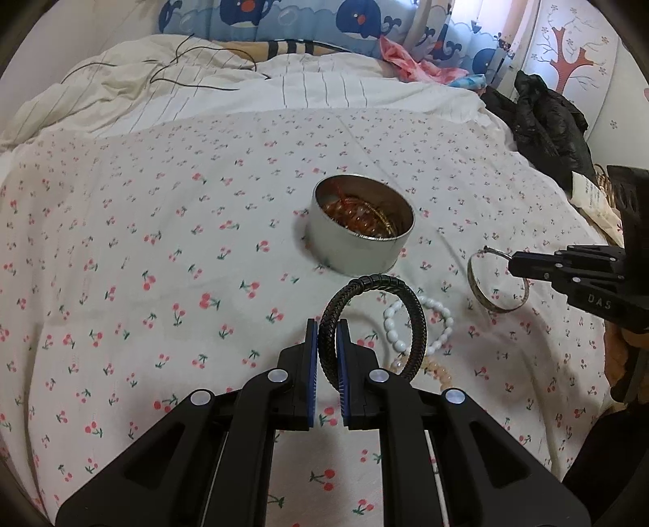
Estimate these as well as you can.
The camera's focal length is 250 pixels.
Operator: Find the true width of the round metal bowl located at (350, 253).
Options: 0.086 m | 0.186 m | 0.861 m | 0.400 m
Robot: 0.086 m
